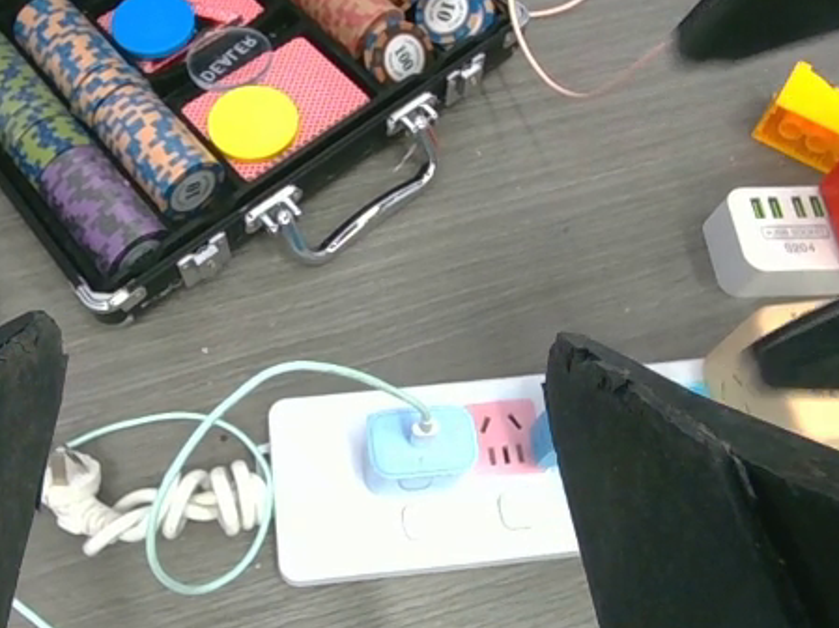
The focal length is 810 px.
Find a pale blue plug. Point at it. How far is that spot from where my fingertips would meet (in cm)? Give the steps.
Where the fingertips would meet: at (303, 350), depth ≈ 14.9 cm
Pale blue plug: at (417, 464), depth ≈ 30.8 cm
Ahead = object depth - fingertip depth = 30.8 - 14.9 = 15.9 cm
Right of the fingertips ≈ 4.0 cm
Down from the fingertips ≈ 6.3 cm
Distance = sqrt(ahead^2 + right^2 + down^2) = sqrt(15.9^2 + 4.0^2 + 6.3^2) = 17.6 cm
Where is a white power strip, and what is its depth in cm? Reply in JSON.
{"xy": [357, 537], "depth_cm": 33.8}
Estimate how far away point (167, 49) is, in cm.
47.2
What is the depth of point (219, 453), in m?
0.384
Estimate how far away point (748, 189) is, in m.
0.418
